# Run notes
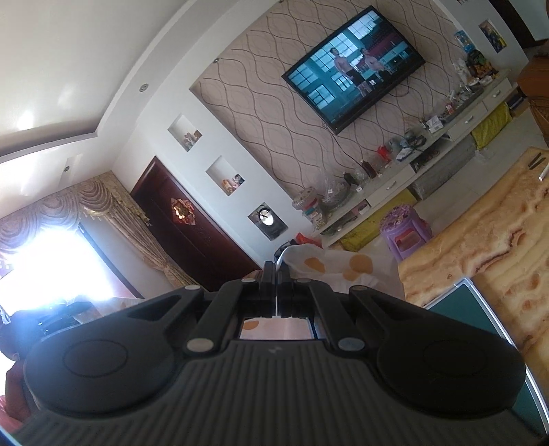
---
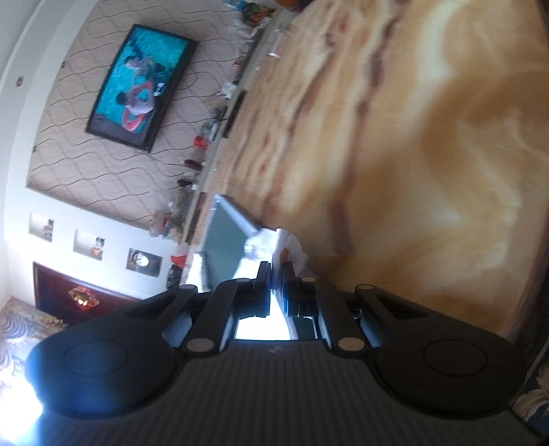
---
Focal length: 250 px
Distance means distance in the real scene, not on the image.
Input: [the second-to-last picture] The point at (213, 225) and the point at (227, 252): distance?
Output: About 0.41m
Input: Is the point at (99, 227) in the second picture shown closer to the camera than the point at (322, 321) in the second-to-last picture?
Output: No
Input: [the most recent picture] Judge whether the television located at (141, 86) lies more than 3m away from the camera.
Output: No
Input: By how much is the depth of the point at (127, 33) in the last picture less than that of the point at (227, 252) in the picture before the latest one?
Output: 1.46m
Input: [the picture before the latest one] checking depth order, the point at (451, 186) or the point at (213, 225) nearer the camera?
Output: The point at (451, 186)
